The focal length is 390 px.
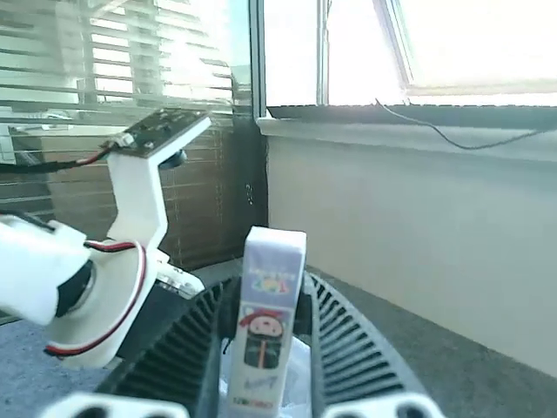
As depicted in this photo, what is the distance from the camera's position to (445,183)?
1.723 ft

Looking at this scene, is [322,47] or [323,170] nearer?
[323,170]

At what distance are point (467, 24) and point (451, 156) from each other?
53.0 cm

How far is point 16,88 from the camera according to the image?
622 millimetres

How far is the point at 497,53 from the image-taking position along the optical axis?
0.849 meters

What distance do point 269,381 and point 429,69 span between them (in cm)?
101.5

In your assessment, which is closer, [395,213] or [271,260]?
[271,260]

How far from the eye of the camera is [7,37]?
0.603 metres

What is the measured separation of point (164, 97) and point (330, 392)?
0.771m

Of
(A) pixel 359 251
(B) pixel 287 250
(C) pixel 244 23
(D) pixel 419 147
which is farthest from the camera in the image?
(C) pixel 244 23

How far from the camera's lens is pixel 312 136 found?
2.282 ft

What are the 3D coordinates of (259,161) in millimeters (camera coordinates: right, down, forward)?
(-64, -106, 865)

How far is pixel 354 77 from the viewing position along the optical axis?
100.2 centimetres

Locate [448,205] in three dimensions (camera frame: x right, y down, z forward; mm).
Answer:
(213, -6, 526)

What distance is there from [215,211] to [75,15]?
0.421 m

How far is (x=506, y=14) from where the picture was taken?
0.805 metres

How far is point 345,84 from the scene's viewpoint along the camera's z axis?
0.991 metres
